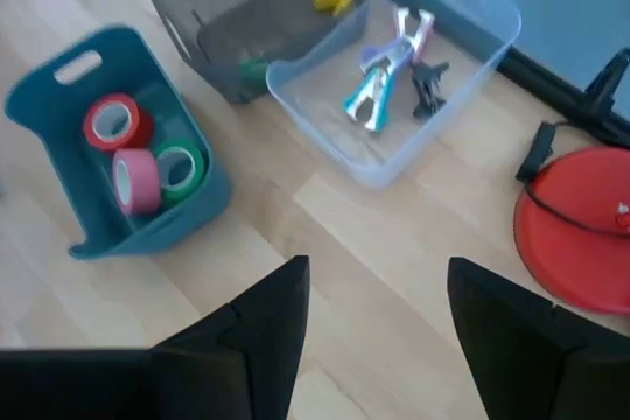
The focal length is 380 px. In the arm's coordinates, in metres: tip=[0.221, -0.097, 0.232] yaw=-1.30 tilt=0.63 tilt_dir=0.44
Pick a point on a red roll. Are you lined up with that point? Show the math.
Red roll: pixel (117, 126)
Where the gripper would land if lowered straight down: (391, 298)
Offset right in the picture ≈ -0.287 m
Offset up in the picture ≈ 0.176 m
Picture right, in the arm's axes = (cos(yaw), sin(yaw)) = (cos(-1.30), sin(-1.30)) = (0.267, -0.964)
Picture up, in the arm's axes = (-sin(yaw), cos(yaw)) = (0.964, 0.267)
Move = offset right * picture right + offset up * picture up = -0.287 * (0.267, -0.964) + 0.176 * (0.964, 0.267) = (0.093, 0.324) m
Goal = tip + move = (0.221, -0.097) + (0.093, 0.324) = (0.314, 0.227) m
Length of the move = sqrt(0.093^2 + 0.324^2) = 0.337 m
Lined up (within 0.02 m)? 0.337 >= 0.02, so no
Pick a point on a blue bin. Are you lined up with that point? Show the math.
Blue bin: pixel (49, 103)
Where the gripper would land if lowered straight down: (391, 298)
Offset right in the picture ≈ -0.330 m
Offset up in the picture ≈ 0.184 m
Picture right, in the arm's axes = (cos(yaw), sin(yaw)) = (cos(-1.30), sin(-1.30)) = (0.267, -0.964)
Picture up, in the arm's axes = (-sin(yaw), cos(yaw)) = (0.964, 0.267)
Move = offset right * picture right + offset up * picture up = -0.330 * (0.267, -0.964) + 0.184 * (0.964, 0.267) = (0.089, 0.367) m
Goal = tip + move = (0.221, -0.097) + (0.089, 0.367) = (0.310, 0.270) m
Length of the move = sqrt(0.089^2 + 0.367^2) = 0.378 m
Lined up (within 0.02 m)? 0.378 >= 0.02, so no
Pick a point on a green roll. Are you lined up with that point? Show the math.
Green roll: pixel (179, 158)
Where the gripper would land if lowered straight down: (391, 298)
Offset right in the picture ≈ -0.215 m
Offset up in the picture ≈ 0.140 m
Picture right, in the arm's axes = (cos(yaw), sin(yaw)) = (cos(-1.30), sin(-1.30)) = (0.267, -0.964)
Picture up, in the arm's axes = (-sin(yaw), cos(yaw)) = (0.964, 0.267)
Move = offset right * picture right + offset up * picture up = -0.215 * (0.267, -0.964) + 0.140 * (0.964, 0.267) = (0.078, 0.245) m
Goal = tip + move = (0.221, -0.097) + (0.078, 0.245) = (0.299, 0.148) m
Length of the move = sqrt(0.078^2 + 0.245^2) = 0.257 m
Lined up (within 0.02 m)? 0.257 >= 0.02, so no
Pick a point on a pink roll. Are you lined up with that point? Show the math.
Pink roll: pixel (134, 165)
Where the gripper would land if lowered straight down: (391, 298)
Offset right in the picture ≈ -0.230 m
Offset up in the picture ≈ 0.116 m
Picture right, in the arm's axes = (cos(yaw), sin(yaw)) = (cos(-1.30), sin(-1.30)) = (0.267, -0.964)
Picture up, in the arm's axes = (-sin(yaw), cos(yaw)) = (0.964, 0.267)
Move = offset right * picture right + offset up * picture up = -0.230 * (0.267, -0.964) + 0.116 * (0.964, 0.267) = (0.050, 0.253) m
Goal = tip + move = (0.221, -0.097) + (0.050, 0.253) = (0.271, 0.156) m
Length of the move = sqrt(0.050^2 + 0.253^2) = 0.258 m
Lined up (within 0.02 m)? 0.258 >= 0.02, so no
